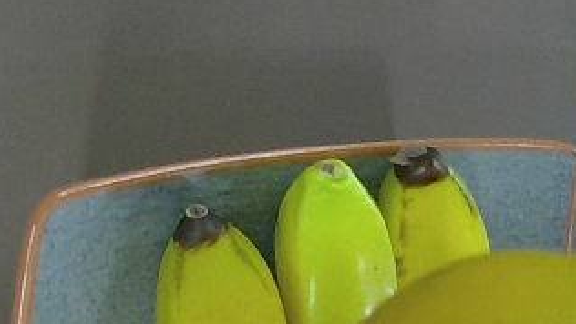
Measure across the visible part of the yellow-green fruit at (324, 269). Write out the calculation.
True size: about 3.3 cm
Edges: (279, 281), (391, 254)
Size in the image = sqrt((391 - 279)^2 + (281 - 254)^2) = 115 px
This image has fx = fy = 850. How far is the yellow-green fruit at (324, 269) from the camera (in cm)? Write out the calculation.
Depth = focal length * true size / size in the image = 850 * 3.3 / 115 = 24.4 cm
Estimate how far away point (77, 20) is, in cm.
27.3
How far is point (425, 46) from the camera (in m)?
0.356
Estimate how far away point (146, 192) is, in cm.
22.5
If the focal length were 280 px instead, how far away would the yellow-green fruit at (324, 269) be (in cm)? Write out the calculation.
Depth = focal length * true size / size in the image = 280 * 3.3 / 115 = 8.0 cm
